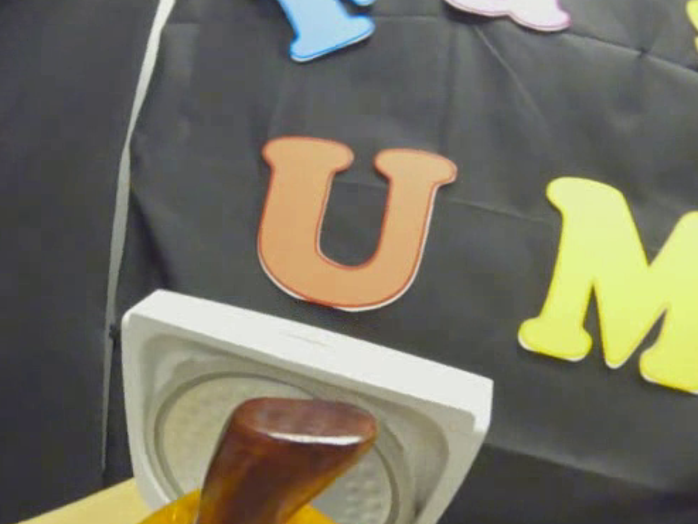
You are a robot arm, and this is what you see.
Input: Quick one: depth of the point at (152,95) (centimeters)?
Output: around 86.7 centimeters
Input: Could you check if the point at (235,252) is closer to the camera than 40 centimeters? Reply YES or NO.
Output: NO
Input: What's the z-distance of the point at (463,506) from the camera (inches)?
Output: around 24.7 inches
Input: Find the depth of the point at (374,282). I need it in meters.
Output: around 0.713 meters
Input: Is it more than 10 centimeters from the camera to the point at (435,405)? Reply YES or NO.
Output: YES
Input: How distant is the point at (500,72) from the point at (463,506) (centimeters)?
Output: around 80.7 centimeters
